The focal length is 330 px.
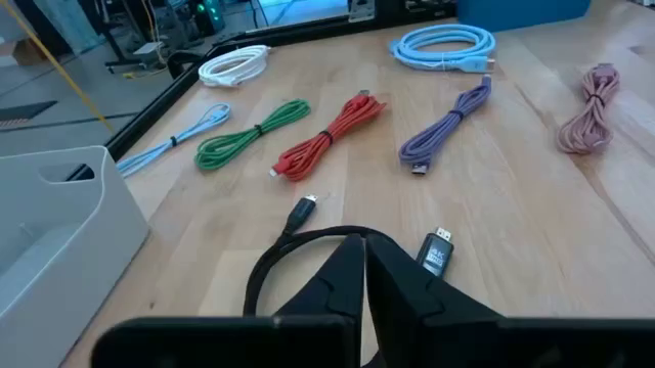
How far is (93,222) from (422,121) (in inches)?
12.32

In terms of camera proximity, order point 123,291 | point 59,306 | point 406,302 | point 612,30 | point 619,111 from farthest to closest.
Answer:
point 612,30 > point 619,111 > point 123,291 > point 59,306 > point 406,302

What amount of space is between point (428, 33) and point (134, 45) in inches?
192.72

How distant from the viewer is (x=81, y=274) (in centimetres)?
22.8

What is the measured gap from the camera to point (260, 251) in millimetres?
259

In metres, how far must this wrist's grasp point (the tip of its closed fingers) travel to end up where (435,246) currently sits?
0.122

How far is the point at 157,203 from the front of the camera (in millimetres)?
335

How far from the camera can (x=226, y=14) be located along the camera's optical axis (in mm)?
4965

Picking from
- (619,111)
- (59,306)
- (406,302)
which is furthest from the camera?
(619,111)

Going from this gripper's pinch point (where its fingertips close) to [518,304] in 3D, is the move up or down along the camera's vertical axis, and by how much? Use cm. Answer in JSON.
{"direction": "down", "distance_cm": 4.8}

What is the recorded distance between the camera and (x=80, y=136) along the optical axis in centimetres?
287.3

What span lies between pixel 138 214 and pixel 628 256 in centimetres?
35.9

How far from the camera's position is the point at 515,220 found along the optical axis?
0.769 ft

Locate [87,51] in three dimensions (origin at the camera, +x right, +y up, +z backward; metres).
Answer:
(-3.689, 2.078, -4.984)

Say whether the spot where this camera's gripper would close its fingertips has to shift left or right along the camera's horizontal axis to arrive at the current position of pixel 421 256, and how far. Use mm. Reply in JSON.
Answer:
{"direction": "right", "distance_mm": 48}

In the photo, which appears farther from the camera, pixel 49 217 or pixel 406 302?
pixel 49 217

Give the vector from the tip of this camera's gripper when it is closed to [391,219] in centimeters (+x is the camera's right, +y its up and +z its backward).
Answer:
(3.7, -0.5, -14.8)

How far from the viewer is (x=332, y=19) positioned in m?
0.698

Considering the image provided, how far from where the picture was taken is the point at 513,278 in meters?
0.202

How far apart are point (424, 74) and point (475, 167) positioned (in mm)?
214

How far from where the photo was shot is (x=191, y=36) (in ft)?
14.997

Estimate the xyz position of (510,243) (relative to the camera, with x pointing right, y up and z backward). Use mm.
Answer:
(120, -37, -221)

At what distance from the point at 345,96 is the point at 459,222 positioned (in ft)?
0.844

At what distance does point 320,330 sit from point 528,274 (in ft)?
0.688

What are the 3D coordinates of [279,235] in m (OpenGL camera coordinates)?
(-0.041, -0.038, -0.269)

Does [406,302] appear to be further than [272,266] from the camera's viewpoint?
No
